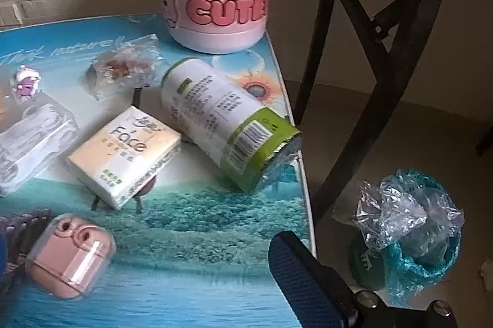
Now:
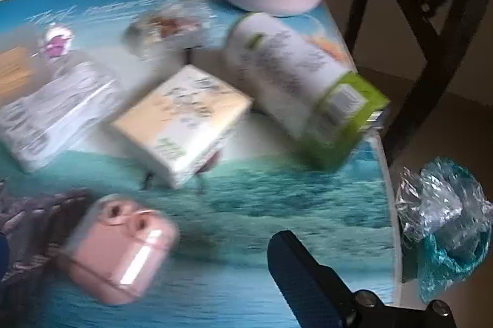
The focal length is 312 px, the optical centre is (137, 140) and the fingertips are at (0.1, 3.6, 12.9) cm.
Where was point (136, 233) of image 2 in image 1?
[82, 243]
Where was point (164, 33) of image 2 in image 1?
[116, 76]
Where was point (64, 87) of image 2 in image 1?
[31, 126]
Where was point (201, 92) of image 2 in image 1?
[138, 130]
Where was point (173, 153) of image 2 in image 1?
[112, 181]
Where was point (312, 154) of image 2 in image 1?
[232, 179]
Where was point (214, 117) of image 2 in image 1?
[148, 151]
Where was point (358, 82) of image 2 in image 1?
[268, 117]
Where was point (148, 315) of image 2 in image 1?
[95, 309]
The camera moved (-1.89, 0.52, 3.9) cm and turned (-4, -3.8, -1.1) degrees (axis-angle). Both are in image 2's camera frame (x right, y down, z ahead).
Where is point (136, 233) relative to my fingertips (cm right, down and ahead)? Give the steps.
Same point in image 1: (82, 243)
Lens distortion: too large to triangulate
Depth ≈ 11.8 cm
Right of the camera = (x - centre x) * depth / focal length = (136 - 137) * 11.8 / 312 = 0.0 cm
Down from the camera = (y - centre y) * depth / focal length = (233 - 140) * 11.8 / 312 = 3.5 cm
Offset = (right, down, depth) - fingertips = (0.0, 3.5, 11.8) - (0.1, 3.6, 12.9) = (-0.1, -0.1, -1.1) cm
Would the fingertips close on that exact spot? yes
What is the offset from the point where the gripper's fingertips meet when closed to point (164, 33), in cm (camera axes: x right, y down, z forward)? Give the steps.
Same point in image 1: (116, 76)
Lens distortion: small
With the camera's turn undone = (116, 76) rotated by (4, 3.8, 1.1) degrees = (138, 53)
Shift in x = 138 - 164 = -26 px
Pixels from centre = 138 - 137 = 1 px
Depth = (focal length * move right - pixels from centre * move ahead) / shift = (312 * (-1.89) - 1 * 3.9) / (-26) = (-589.68 - 3.9) / (-26) = -593.58 / (-26) = 22.8 cm
Right of the camera ≈ 2.0 cm
Down from the camera ≈ -8.2 cm
Offset = (right, down, depth) - fingertips = (2.0, -8.2, 22.8) - (0.1, 3.6, 12.9) = (1.9, -11.8, 9.9) cm
Would the fingertips close on that exact spot? no
